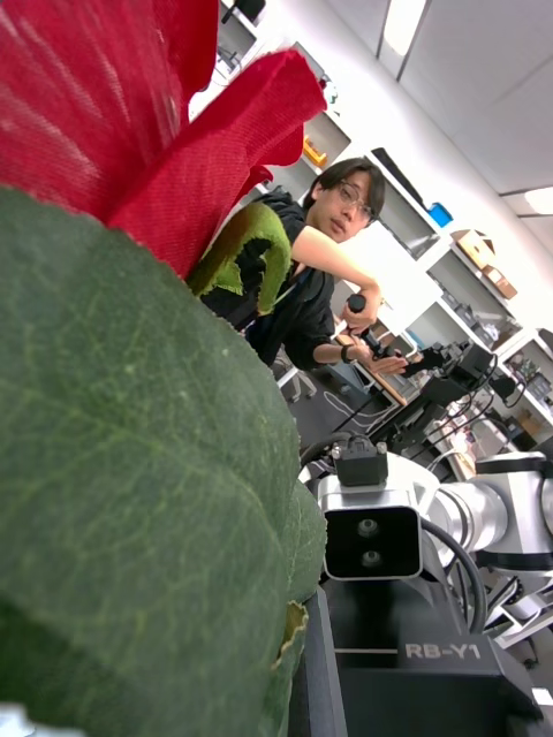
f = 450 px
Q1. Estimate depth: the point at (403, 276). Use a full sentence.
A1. The depth of the point at (403, 276) is 10.7 feet.

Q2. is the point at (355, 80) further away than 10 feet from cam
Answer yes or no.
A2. yes

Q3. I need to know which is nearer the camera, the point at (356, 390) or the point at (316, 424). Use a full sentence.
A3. Comparing how far the point at (356, 390) and the point at (316, 424) are from the camera, the nearer is the point at (316, 424).

